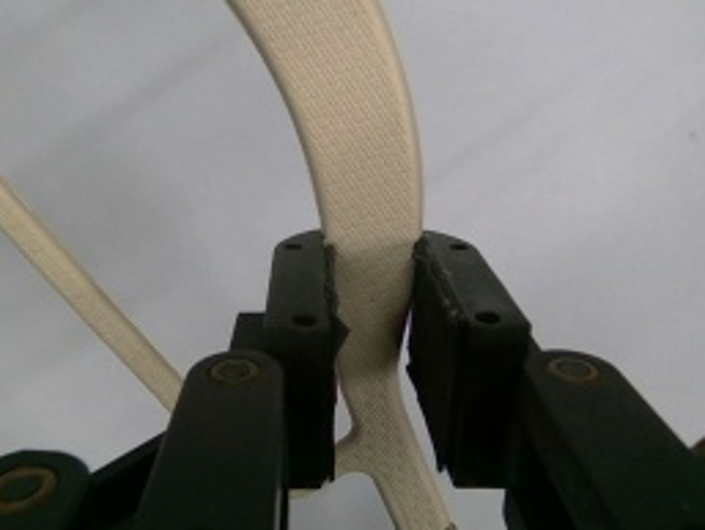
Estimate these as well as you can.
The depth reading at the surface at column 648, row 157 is 0.243 m.
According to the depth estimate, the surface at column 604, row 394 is 0.070 m from the camera.
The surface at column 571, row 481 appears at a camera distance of 0.060 m.
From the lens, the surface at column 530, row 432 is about 0.072 m away.
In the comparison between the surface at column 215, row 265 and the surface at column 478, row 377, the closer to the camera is the surface at column 478, row 377.
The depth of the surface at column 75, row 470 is 0.060 m.
